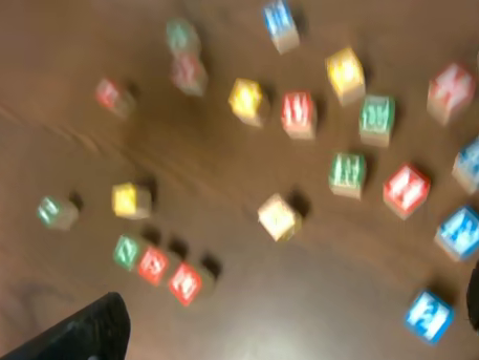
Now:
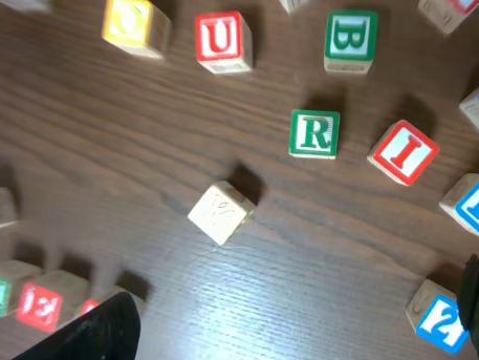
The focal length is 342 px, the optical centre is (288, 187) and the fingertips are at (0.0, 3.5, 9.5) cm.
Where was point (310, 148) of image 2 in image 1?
[342, 181]
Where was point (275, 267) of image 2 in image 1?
[312, 264]
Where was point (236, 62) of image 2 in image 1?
[305, 131]
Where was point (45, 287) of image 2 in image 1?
[160, 253]
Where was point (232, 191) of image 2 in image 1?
[289, 205]
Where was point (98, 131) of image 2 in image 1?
[212, 163]
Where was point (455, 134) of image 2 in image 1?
[447, 188]
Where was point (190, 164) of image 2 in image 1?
[264, 188]
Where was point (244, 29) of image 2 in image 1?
[312, 112]
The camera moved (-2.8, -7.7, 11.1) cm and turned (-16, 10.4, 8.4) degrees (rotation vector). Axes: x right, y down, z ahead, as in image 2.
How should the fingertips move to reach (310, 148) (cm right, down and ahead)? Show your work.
Match in image 1: (342, 181)
Lens distortion: small
Corrected for the turn = (342, 181) rotated by (16, -10.4, -8.4) degrees = (272, 80)
Shift in y = 80 − 148 = -68 px
Pixels from centre = 80 − 187 = -107 px
Depth = (focal length × move down − pixels from centre × move ahead) / shift = (342 × (-7.7) − (-107) × 11.1) / (-68) = (-2633.4 − (-1187.7)) / (-68) = -1445.7 / (-68) = 21.3 cm
Right of the camera = (x − centre x) × depth / focal length = (310 − 288) × 21.3 / 342 = 1.4 cm
Down from the camera = (y − centre y) × depth / focal length = (148 − 187) × 21.3 / 342 = -2.4 cm
Offset = (right, down, depth) − fingertips = (1.4, -2.4, 21.3) − (0.0, 3.5, 9.5) = (1.4, -5.9, 11.8) cm
Between the fingers? no
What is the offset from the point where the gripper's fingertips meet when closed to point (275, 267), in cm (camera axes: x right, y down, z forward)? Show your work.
Match in image 1: (312, 264)
Lens distortion: small
Corrected for the turn = (312, 264) rotated by (16, -10.4, -8.4) degrees = (254, 168)
Shift in y = 168 − 267 = -99 px
Pixels from centre = 168 − 187 = -19 px
Depth = (focal length × move down − pixels from centre × move ahead) / shift = (342 × (-7.7) − (-19) × 11.1) / (-99) = (-2633.4 − (-210.9)) / (-99) = -2422.5 / (-99) = 24.5 cm
Right of the camera = (x − centre x) × depth / focal length = (275 − 288) × 24.5 / 342 = -0.9 cm
Down from the camera = (y − centre y) × depth / focal length = (267 − 187) × 24.5 / 342 = 5.7 cm
Offset = (right, down, depth) − fingertips = (-0.9, 5.7, 24.5) − (0.0, 3.5, 9.5) = (-0.9, 2.2, 15.0) cm
Between the fingers? no
